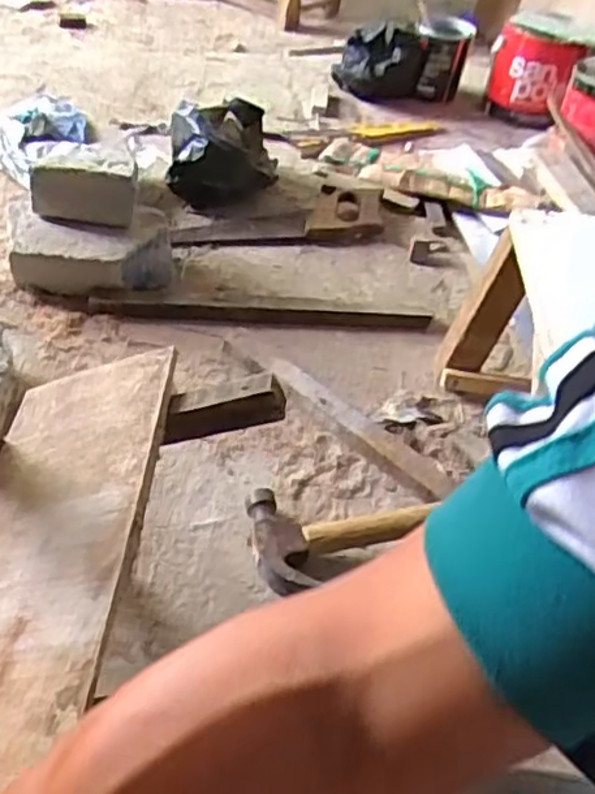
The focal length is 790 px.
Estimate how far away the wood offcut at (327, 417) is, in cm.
87.7
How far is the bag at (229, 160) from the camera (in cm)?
118.1
